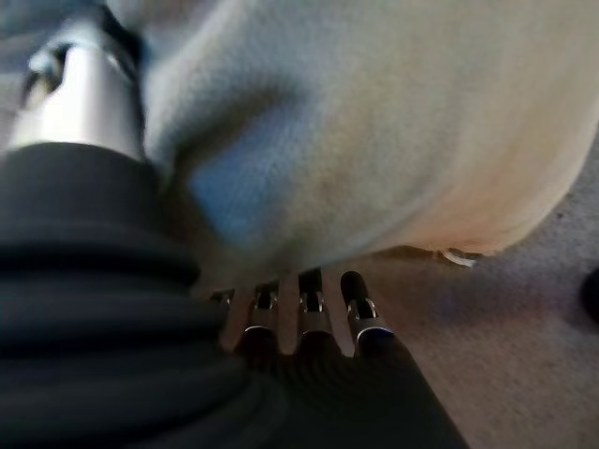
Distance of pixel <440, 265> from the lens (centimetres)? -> 29.3
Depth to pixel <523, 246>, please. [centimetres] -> 26.2
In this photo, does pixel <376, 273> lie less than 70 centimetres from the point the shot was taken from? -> yes
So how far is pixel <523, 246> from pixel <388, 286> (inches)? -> 4.8
